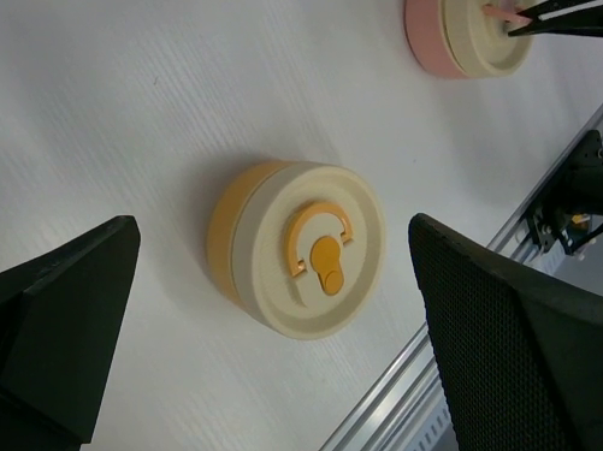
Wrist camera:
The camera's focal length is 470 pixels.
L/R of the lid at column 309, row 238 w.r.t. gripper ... right
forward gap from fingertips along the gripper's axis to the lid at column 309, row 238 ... 7.5 cm
